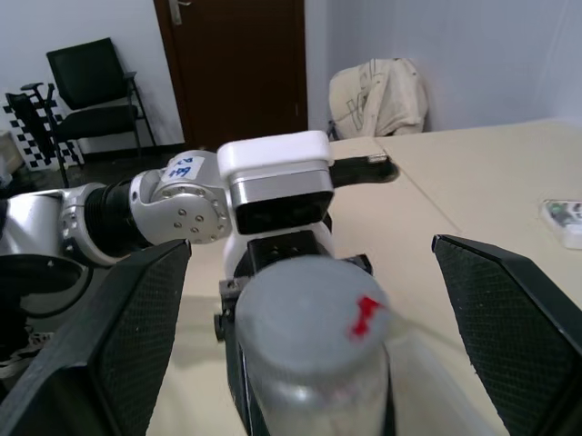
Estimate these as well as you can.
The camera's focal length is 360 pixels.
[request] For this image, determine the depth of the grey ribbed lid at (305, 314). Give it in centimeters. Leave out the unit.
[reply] 8.7
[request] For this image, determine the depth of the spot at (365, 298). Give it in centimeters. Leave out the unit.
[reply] 9.3
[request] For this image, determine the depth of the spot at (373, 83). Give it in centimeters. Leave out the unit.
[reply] 124.1
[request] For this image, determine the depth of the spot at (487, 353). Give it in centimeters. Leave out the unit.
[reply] 7.7
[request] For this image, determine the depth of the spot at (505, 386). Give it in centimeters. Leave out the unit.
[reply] 7.1
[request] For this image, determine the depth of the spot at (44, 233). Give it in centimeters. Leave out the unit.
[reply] 25.6
